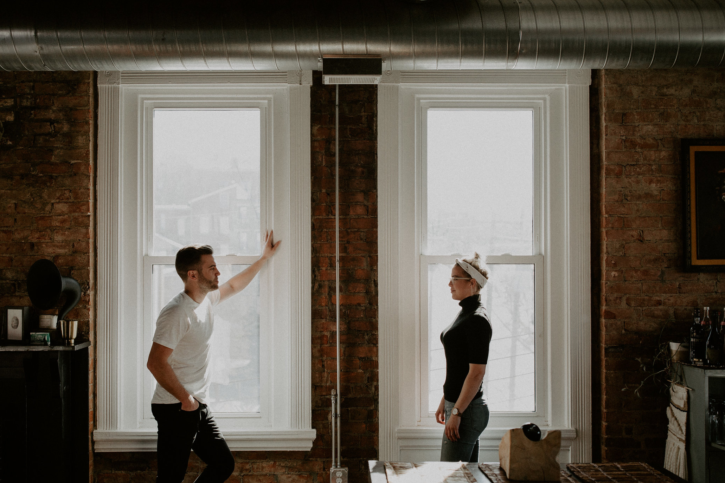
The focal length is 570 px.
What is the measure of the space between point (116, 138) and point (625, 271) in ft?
10.9

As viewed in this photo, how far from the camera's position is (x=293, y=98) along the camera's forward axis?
12.0ft

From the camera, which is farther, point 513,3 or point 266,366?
point 266,366

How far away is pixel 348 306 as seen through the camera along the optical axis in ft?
11.8

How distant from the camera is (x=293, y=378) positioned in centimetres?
355

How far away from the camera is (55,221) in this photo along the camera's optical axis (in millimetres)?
3457

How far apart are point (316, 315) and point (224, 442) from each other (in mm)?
947

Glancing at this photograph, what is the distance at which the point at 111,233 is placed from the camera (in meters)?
3.56

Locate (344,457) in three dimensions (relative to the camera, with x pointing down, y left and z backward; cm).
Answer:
(137, 12, -353)

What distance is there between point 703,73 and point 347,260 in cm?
249

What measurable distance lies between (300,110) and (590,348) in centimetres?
240

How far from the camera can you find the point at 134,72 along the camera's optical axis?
363 cm

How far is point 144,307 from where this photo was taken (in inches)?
143

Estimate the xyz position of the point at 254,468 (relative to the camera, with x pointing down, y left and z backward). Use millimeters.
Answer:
(1437, 687, -3505)

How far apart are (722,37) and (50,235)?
3972mm

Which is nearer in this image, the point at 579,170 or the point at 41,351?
the point at 41,351

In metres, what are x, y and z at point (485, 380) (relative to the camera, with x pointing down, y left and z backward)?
(0.92, -0.81, -3.74)

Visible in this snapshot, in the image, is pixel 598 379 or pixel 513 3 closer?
pixel 513 3

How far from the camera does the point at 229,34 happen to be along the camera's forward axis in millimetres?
2954

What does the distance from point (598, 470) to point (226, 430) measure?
85.9 inches

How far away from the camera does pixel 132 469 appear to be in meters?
3.47
